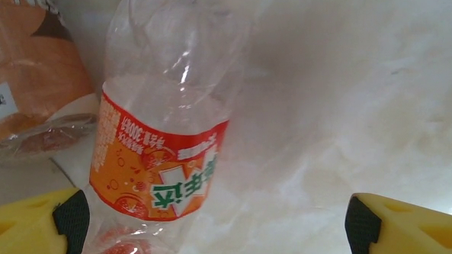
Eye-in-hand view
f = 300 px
Where do I need to move, side to side and up and down, to be pointing at the brown-labelled bottle at column 21, row 63 in mm?

84 mm to the left, 28 mm up

Where do I need to move, side to side and up and down, to be pointing at the orange-labelled bottle at column 162, row 162 in mm?

20 mm to the left, 2 mm up

From the tips of the fingers, how far forward along the approach axis is the brown-labelled bottle at column 21, row 63 in mm?

52 mm

By how much should the gripper move forward to bring its tips level with the orange-labelled bottle at column 162, row 162 in mm?

19 mm

